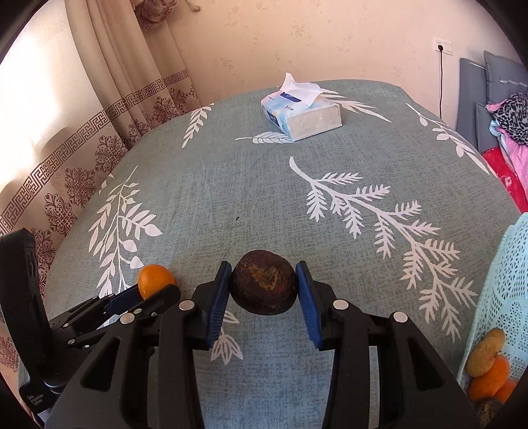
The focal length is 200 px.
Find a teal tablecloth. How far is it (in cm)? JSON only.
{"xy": [264, 184], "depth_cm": 24.4}
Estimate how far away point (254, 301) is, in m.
0.106
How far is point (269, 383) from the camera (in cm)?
10.8
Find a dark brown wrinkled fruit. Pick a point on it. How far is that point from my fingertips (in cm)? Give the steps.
Where the fingertips would meet: at (263, 272), depth: about 12.9 cm
Dark brown wrinkled fruit: at (263, 286), depth: about 10.7 cm
Forward = object depth - fingertip depth = 10.7 - 12.9 = -2.2 cm
Right of the fingertips: about 0.0 cm
Down from the fingertips: about 0.2 cm
Distance = sqrt(forward^2 + right^2 + down^2) = sqrt((-2.2)^2 + 0.0^2 + 0.2^2) = 2.2 cm
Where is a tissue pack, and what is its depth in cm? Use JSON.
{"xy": [302, 110], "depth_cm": 25.8}
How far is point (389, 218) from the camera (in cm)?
16.7
